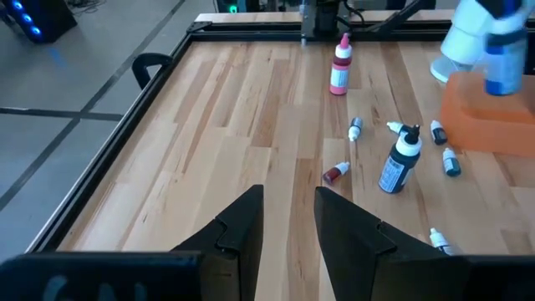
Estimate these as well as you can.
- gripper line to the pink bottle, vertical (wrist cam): up 5.6 cm
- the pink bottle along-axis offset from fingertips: 41.5 cm
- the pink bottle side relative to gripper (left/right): right
